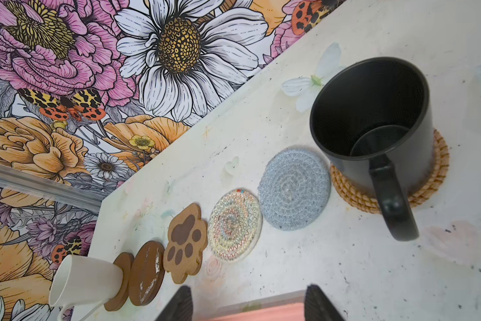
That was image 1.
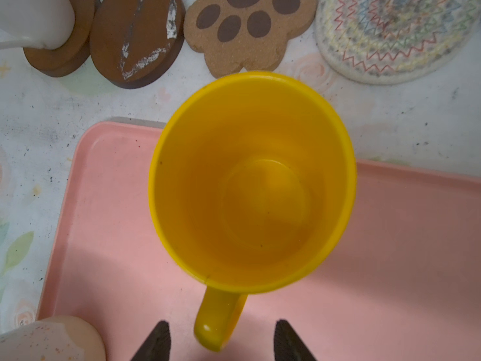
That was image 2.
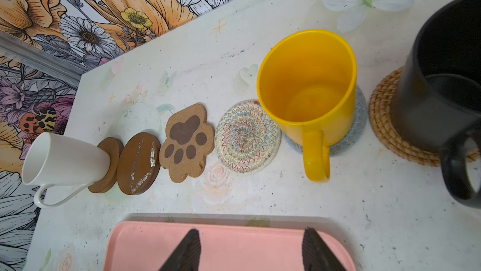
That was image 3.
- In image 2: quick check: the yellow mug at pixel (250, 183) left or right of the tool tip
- right
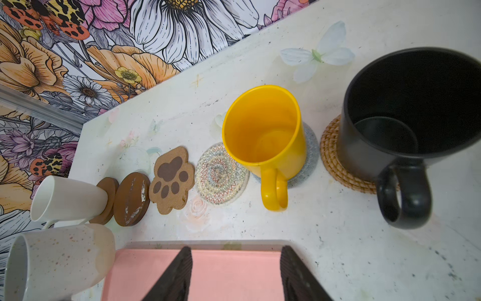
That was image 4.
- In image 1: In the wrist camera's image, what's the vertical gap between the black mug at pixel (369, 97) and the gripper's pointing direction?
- 5.1 cm up
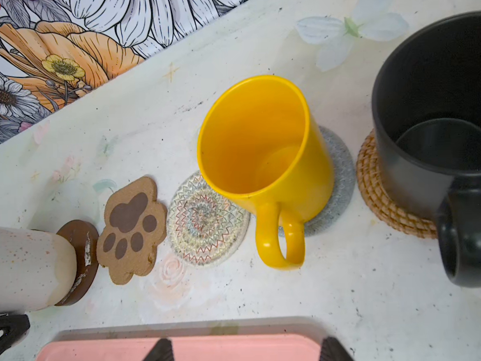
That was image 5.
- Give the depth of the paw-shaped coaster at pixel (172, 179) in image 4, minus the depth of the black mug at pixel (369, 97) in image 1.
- 13.1 cm
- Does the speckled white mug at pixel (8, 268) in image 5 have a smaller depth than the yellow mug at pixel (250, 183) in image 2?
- no
